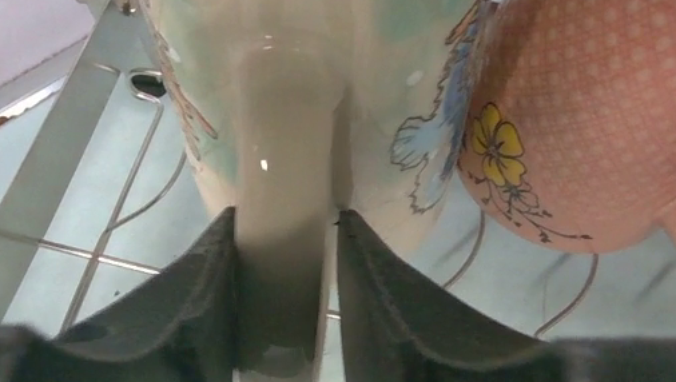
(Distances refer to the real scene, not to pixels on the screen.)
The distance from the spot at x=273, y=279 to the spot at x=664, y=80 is 9.6cm.
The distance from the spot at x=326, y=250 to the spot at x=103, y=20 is 16.6cm.
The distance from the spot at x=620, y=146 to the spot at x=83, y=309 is 20.0cm.
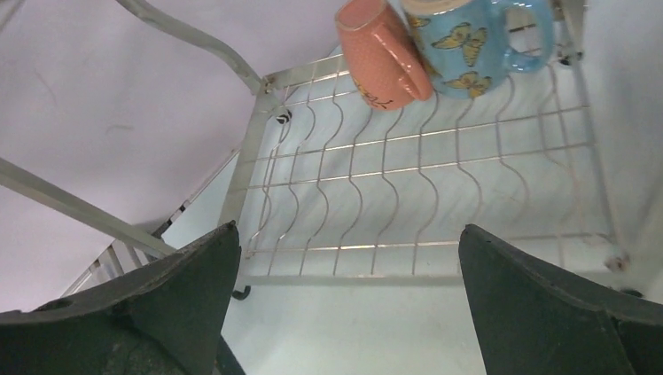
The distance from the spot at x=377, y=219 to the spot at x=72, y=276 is 50.6cm.
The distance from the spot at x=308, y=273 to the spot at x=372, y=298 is 8.3cm.
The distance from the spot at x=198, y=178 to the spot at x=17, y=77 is 27.1cm.
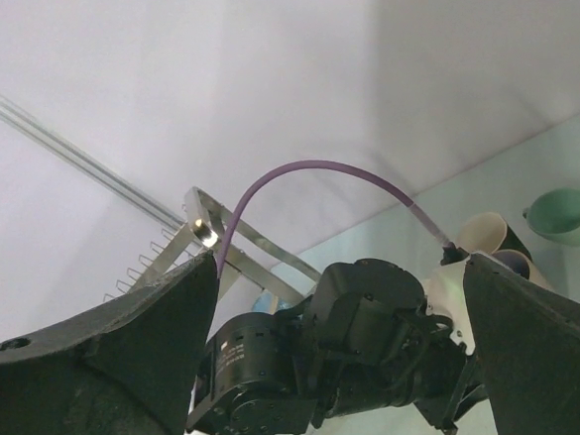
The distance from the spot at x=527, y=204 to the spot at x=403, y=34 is 35.9cm.
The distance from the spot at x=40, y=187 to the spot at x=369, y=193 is 72.4cm.
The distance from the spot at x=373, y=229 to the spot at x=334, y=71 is 38.2cm.
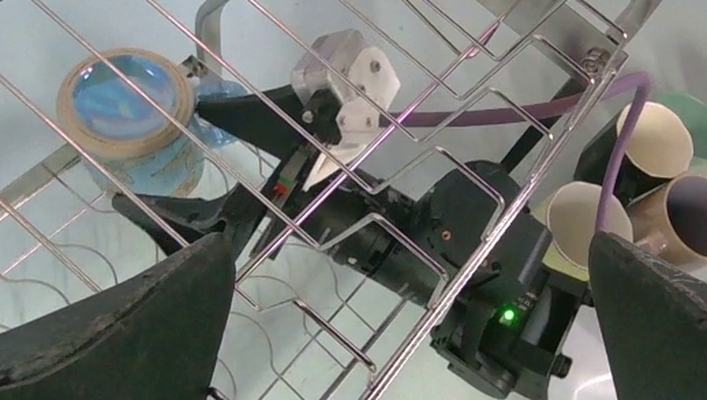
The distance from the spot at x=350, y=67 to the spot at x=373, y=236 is 10.6cm.
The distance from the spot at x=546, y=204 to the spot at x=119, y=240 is 35.3cm.
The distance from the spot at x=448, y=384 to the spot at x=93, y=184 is 34.6cm.
